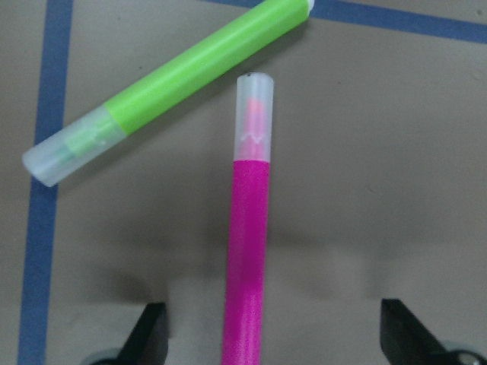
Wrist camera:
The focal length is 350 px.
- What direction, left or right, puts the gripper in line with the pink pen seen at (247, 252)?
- left
